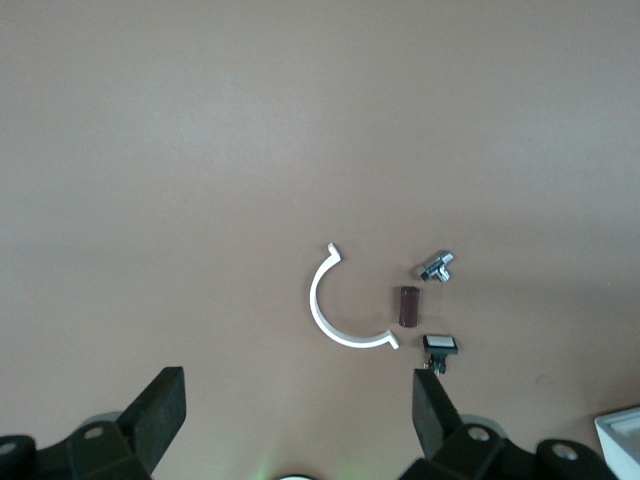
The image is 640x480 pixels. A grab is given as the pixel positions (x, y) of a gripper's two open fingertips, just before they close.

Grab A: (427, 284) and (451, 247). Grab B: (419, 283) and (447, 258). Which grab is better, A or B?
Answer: A

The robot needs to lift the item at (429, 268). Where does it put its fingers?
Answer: [[414, 279], [456, 249]]

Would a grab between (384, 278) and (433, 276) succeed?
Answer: No

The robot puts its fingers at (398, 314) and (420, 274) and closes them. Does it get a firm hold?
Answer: No

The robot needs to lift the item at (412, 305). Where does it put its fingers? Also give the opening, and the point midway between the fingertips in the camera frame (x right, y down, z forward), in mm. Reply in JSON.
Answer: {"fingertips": [[393, 304], [422, 305]], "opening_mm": 47, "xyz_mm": [137, 98, 627]}

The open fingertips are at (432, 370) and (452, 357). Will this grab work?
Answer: Yes

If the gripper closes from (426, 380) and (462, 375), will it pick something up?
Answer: No

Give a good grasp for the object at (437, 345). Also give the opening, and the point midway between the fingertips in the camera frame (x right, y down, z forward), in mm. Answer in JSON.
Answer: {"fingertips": [[420, 359], [461, 344]], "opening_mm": 71, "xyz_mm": [194, 177, 636]}

